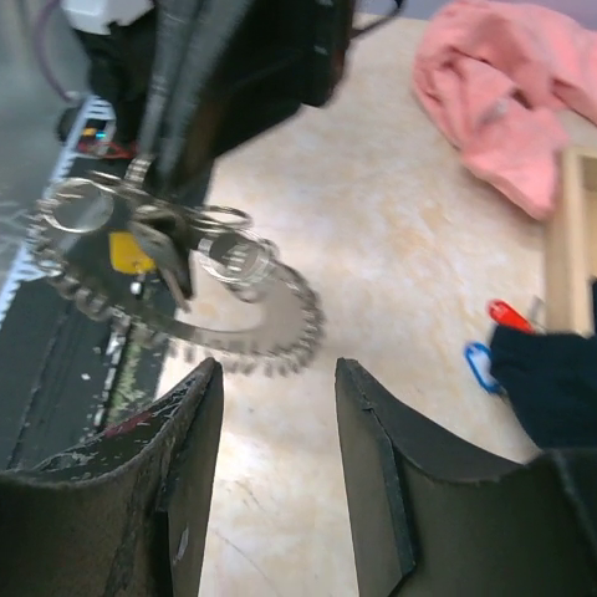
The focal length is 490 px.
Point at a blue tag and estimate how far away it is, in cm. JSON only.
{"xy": [478, 355], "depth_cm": 45.1}
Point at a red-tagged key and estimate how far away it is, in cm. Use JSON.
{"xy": [503, 314], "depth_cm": 46.9}
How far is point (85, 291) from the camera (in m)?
0.178
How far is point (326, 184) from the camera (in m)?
0.533
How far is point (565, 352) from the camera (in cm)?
40.0
